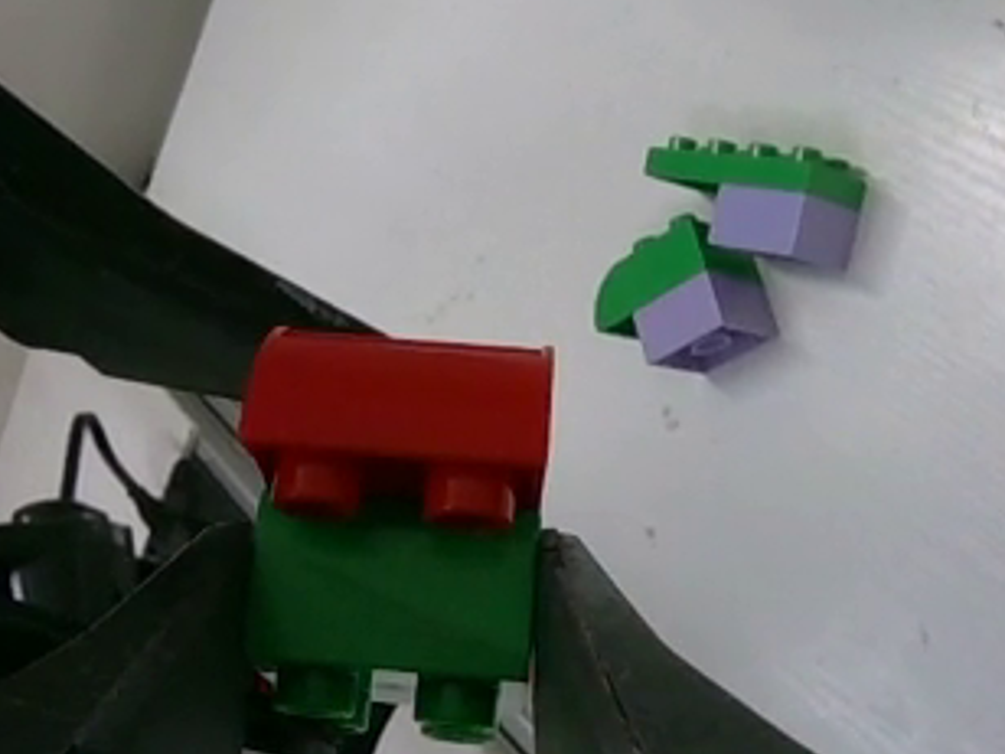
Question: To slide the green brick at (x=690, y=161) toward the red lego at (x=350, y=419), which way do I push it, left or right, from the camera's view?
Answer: left

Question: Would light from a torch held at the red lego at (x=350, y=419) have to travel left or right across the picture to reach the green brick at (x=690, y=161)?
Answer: right

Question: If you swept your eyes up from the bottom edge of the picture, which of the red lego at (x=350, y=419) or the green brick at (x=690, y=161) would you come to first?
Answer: the red lego

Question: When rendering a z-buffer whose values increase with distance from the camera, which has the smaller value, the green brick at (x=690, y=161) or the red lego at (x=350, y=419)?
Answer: the red lego

